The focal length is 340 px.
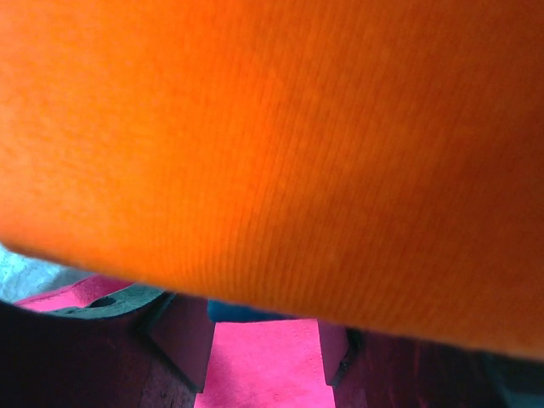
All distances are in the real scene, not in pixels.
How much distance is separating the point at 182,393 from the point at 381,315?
7.2cm

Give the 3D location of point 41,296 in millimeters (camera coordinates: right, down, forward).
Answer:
(-130, 52, 181)

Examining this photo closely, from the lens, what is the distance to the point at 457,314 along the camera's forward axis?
0.035 m

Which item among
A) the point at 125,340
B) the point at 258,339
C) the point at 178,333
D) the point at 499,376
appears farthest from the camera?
the point at 258,339

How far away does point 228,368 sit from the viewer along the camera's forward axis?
0.187m

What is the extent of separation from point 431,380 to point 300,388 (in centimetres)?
17.0

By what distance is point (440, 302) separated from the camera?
39 millimetres

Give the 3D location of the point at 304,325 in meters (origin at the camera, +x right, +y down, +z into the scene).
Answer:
(0.013, 0.064, 0.172)

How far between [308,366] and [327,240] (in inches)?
6.56

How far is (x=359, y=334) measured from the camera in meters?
0.063

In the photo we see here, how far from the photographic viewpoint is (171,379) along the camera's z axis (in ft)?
0.264

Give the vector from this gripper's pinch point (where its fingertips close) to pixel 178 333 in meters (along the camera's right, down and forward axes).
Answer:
(-0.021, 0.015, -0.064)

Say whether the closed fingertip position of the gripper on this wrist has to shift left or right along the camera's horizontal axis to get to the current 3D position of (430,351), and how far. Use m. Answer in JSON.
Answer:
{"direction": "right", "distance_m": 0.024}

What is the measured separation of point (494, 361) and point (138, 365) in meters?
0.059

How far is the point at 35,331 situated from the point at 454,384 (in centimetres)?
4.9

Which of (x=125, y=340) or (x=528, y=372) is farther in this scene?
(x=125, y=340)

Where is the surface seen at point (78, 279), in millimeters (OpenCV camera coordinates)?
(-106, 41, 175)

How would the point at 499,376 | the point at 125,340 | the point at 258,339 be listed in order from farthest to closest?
the point at 258,339
the point at 125,340
the point at 499,376

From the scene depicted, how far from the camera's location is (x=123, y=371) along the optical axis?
60 mm

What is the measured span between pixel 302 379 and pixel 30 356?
17.1 cm

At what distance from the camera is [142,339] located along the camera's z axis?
64 mm

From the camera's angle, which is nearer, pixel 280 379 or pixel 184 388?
pixel 184 388

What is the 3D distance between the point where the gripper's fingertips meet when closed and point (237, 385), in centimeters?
9.9

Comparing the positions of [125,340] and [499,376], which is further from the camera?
[125,340]

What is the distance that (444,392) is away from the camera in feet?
0.121

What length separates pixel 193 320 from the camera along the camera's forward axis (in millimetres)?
99

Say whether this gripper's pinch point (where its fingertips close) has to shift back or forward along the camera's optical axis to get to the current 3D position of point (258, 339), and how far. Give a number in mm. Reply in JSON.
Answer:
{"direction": "forward", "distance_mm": 29}
